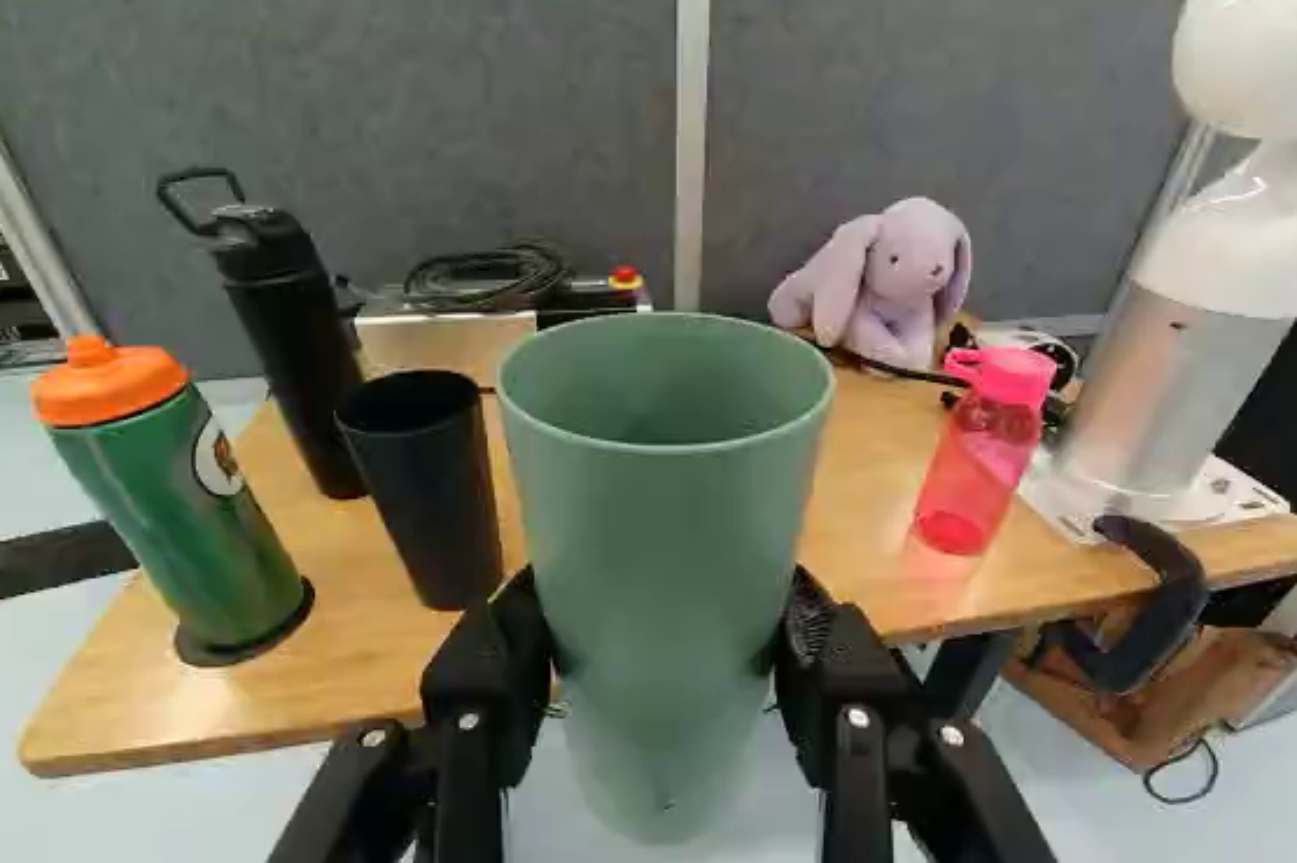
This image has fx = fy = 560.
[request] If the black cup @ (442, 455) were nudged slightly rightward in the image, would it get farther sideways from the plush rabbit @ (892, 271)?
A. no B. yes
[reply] A
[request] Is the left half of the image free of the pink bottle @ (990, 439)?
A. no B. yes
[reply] B
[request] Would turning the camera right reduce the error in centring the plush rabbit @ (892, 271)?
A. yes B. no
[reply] A
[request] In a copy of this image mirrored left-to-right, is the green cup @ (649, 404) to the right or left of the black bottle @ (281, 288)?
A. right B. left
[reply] B
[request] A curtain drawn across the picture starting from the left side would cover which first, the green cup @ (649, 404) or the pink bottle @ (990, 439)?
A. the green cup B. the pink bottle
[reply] A
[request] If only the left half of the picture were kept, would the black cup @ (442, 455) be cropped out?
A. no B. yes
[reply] A
